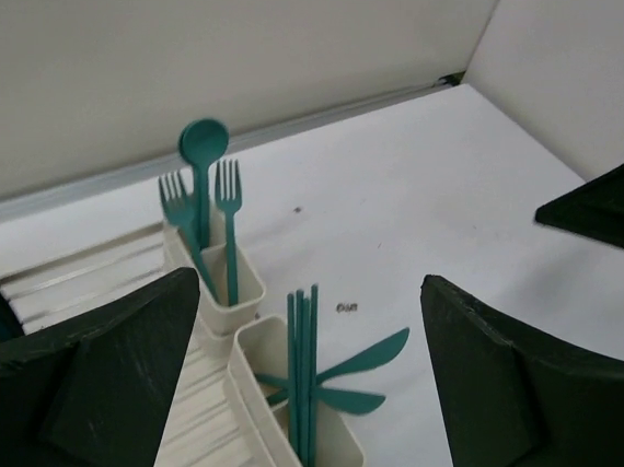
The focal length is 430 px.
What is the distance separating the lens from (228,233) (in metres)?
0.371

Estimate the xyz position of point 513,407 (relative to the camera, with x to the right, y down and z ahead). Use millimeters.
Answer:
(35, 31, 74)

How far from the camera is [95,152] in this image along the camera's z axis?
0.614 m

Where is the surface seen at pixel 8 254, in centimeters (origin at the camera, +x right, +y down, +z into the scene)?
(-36.8, 2.5, 52.7)

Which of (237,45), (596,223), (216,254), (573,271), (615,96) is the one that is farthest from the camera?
(615,96)

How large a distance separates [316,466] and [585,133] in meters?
0.748

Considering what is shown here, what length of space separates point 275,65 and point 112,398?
0.641 meters

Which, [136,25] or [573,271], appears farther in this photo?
[573,271]

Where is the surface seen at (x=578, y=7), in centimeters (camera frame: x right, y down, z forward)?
(44.4, -37.8, 69.4)

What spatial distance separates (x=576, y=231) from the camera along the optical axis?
0.997ft

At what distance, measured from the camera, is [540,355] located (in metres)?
0.074

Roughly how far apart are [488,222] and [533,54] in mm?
363

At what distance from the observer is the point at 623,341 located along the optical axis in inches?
22.84

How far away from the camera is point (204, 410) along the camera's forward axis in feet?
1.430

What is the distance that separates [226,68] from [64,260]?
36.3cm

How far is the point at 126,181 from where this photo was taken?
628mm

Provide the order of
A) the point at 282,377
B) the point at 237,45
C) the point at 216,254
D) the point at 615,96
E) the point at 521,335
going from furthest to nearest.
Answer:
the point at 615,96, the point at 237,45, the point at 216,254, the point at 282,377, the point at 521,335

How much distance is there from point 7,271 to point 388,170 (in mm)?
549

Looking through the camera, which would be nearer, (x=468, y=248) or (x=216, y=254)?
(x=216, y=254)

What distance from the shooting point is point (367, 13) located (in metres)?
0.676

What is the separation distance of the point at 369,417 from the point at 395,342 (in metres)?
0.247

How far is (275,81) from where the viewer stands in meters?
0.687

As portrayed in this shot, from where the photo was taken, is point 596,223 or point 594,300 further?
point 594,300
